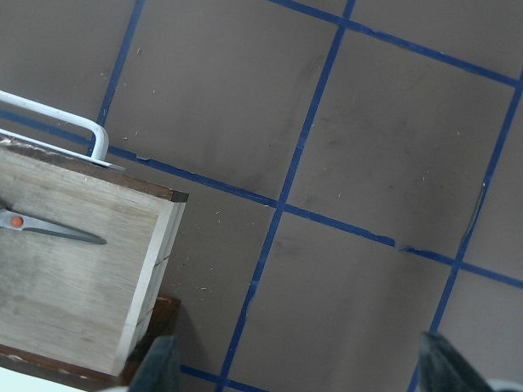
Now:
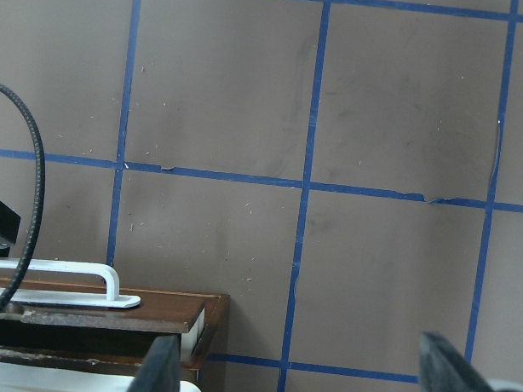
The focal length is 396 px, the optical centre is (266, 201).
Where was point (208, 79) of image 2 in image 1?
[204, 77]
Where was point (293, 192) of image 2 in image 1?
[266, 210]
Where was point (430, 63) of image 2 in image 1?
[430, 111]
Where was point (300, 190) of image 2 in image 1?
[273, 210]
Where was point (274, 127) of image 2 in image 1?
[261, 140]
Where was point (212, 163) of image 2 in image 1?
[190, 163]
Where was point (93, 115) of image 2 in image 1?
[76, 86]
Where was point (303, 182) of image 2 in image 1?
[278, 203]
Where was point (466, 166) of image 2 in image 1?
[442, 221]
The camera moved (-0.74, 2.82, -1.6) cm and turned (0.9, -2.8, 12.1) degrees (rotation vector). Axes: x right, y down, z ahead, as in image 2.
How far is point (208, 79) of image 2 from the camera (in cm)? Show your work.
In image 1: (204, 77)
Lens distortion: small
With the camera's turn undone = (204, 77) rotated by (-0.9, 2.8, -12.1) degrees = (200, 98)
Shift in y = 98 - 79 = 19 px
Pixels from centre = 98 - 201 = -103 px
Depth = (focal length * move down - pixels from centre * move ahead) / shift = (396 * 2.82 - (-103) * (-1.6)) / 19 = (1116.72 - 164.8) / 19 = 951.92 / 19 = 50.1 cm
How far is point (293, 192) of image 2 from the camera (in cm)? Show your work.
In image 1: (266, 210)
Lens distortion: small
With the camera's turn undone = (266, 210) rotated by (-0.9, 2.8, -12.1) degrees = (288, 214)
Shift in y = 214 - 192 = 22 px
Pixels from centre = 214 - 201 = 13 px
Depth = (focal length * move down - pixels from centre * move ahead) / shift = (396 * 2.82 - 13 * (-1.6)) / 22 = (1116.72 - (-20.8)) / 22 = 1137.52 / 22 = 51.7 cm
